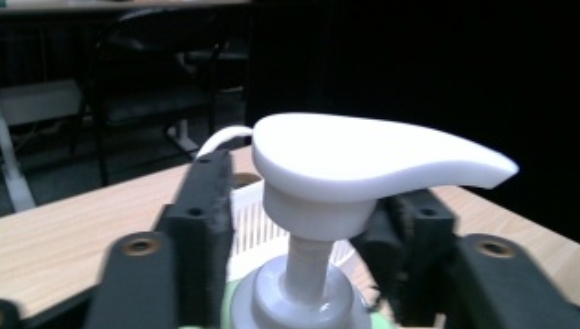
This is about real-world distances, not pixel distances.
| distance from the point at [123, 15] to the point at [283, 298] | 3 feet |
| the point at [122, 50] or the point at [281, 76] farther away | the point at [281, 76] |
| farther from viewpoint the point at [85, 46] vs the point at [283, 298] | the point at [85, 46] |
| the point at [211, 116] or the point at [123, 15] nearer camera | the point at [123, 15] |
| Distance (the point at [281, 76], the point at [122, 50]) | 2 feet |
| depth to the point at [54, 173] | 5 feet |
